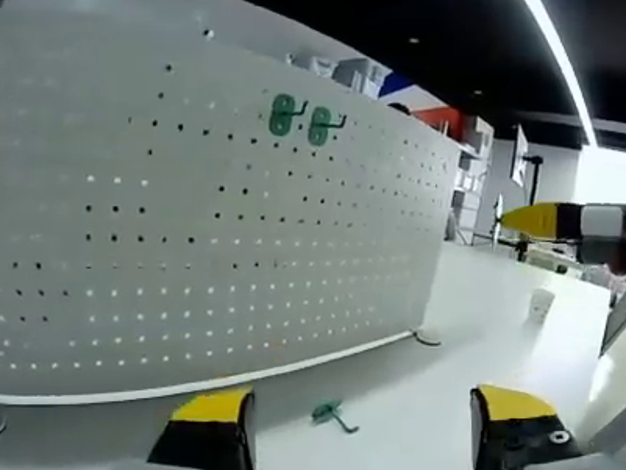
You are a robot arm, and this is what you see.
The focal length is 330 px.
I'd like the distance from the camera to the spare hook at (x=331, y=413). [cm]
33.6 centimeters
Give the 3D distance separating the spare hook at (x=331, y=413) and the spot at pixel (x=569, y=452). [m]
0.323 meters
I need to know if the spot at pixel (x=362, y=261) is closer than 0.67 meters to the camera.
Yes
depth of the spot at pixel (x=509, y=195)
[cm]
464.3 centimeters
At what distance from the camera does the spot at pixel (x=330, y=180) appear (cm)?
38.9 centimeters
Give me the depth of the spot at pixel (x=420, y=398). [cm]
38.5 centimeters
